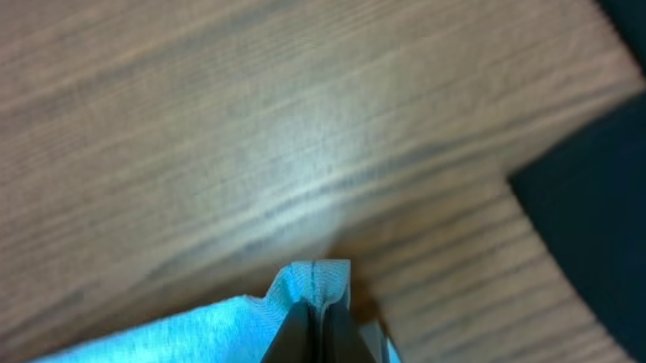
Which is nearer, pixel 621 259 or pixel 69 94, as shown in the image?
pixel 621 259

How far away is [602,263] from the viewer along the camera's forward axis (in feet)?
0.513

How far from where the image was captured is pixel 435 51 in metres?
0.165

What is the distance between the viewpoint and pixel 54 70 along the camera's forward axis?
17.9cm

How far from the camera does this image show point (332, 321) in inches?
3.18

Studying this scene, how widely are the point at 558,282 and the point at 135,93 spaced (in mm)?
194

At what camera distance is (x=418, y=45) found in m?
0.165

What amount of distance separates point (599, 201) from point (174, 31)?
19.0 cm

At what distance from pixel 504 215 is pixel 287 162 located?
0.091 m

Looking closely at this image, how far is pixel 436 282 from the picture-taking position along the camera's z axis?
0.534ft

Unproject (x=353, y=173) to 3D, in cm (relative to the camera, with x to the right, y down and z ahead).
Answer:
(1.3, -0.3, 16.7)

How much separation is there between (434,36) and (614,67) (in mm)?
72

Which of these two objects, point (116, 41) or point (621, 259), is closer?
point (621, 259)

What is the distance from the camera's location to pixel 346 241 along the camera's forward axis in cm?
16.6

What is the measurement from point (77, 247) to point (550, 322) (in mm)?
202

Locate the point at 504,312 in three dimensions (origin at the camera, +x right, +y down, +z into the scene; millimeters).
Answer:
(72, 52, 160)

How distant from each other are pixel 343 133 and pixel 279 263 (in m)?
0.060

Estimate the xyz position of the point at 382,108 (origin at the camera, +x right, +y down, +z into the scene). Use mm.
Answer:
(24, -30, 166)

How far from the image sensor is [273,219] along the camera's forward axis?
16.9 centimetres

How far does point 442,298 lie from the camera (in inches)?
6.39
